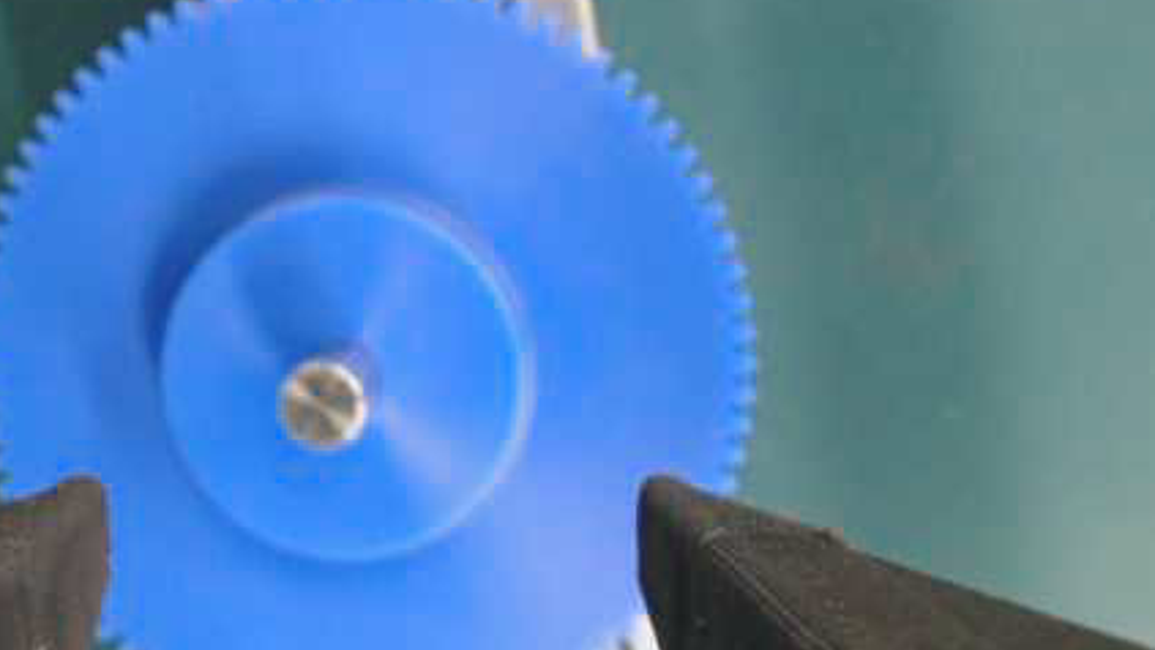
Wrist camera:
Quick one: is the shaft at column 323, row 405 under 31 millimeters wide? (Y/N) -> Y.
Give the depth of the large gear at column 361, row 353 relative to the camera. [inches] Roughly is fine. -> Roughly 10 inches.
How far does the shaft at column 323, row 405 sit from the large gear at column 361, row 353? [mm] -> Roughly 15 millimeters.
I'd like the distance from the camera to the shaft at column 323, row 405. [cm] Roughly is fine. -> Roughly 25 centimeters.
